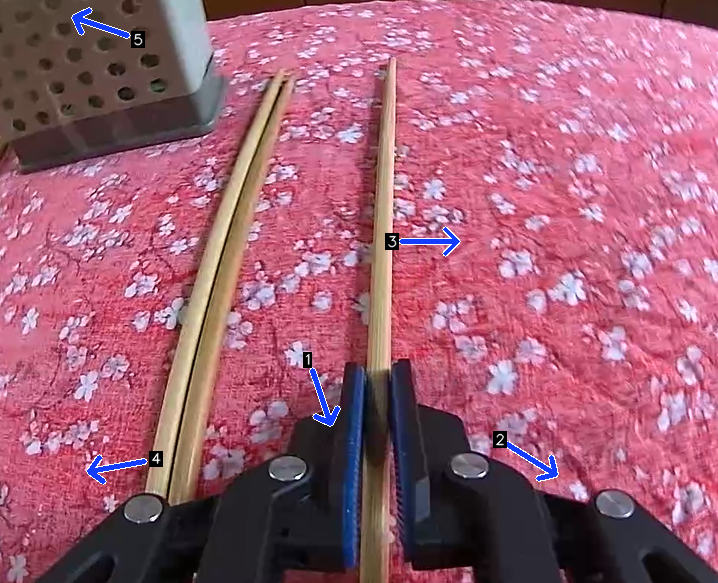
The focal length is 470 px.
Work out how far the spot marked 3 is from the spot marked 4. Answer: ~0.140 m
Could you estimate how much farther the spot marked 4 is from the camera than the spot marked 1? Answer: ~0.022 m
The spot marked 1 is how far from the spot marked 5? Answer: ~0.189 m
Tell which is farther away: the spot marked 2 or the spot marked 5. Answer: the spot marked 5
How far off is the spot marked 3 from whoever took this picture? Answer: ~0.155 m
